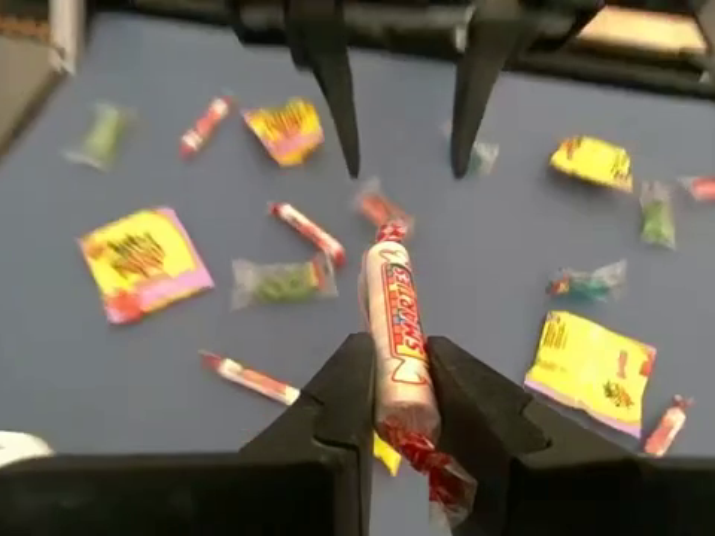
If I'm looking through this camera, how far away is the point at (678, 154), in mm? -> 503 mm.
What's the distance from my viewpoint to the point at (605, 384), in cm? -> 35 cm.
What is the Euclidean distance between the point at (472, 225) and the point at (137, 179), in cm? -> 29 cm.
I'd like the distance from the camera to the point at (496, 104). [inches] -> 20 in.
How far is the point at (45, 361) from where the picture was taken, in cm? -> 33 cm.
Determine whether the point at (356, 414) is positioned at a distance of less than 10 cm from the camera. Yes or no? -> Yes.
